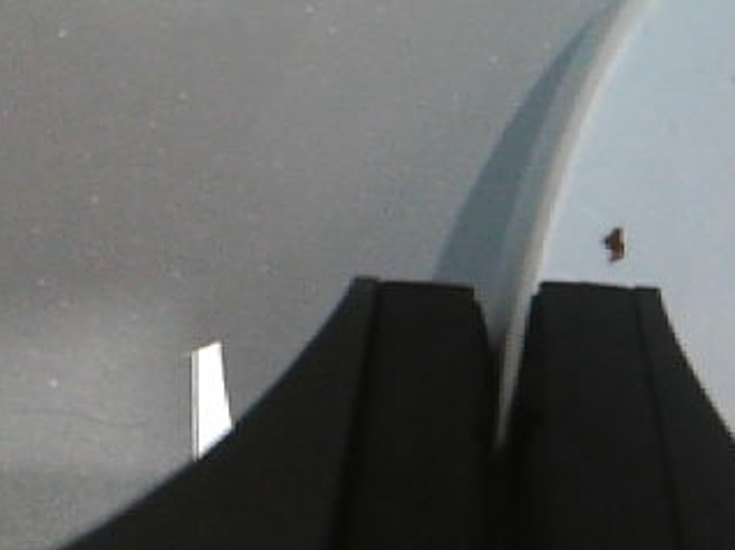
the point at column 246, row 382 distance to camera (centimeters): 15
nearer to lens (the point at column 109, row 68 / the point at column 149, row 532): point at column 149, row 532
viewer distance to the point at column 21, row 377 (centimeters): 14
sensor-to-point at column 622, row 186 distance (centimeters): 15
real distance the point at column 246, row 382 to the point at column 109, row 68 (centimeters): 4
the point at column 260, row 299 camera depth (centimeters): 15
